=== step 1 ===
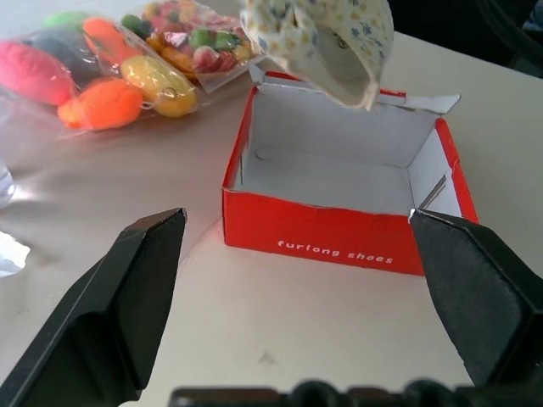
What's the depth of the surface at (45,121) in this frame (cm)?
34.8

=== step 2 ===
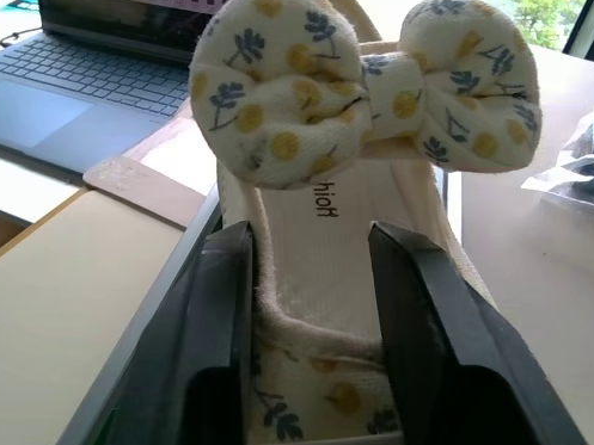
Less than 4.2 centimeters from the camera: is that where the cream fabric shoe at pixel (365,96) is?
No.

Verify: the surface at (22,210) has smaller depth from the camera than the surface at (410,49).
No.

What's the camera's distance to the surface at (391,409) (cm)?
8.5

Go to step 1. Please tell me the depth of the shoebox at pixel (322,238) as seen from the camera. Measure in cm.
26.7

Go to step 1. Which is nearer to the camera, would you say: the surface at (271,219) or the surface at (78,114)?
surface at (271,219)

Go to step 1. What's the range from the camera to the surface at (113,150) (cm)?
34.5

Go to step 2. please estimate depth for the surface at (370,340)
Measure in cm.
9.1

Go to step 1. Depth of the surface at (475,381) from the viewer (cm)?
7.1

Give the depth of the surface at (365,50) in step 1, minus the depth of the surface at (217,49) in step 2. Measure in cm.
16.5

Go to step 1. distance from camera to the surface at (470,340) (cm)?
7.3

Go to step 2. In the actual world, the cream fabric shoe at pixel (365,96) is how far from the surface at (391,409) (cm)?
5.7

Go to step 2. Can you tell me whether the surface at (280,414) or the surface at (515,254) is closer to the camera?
surface at (280,414)

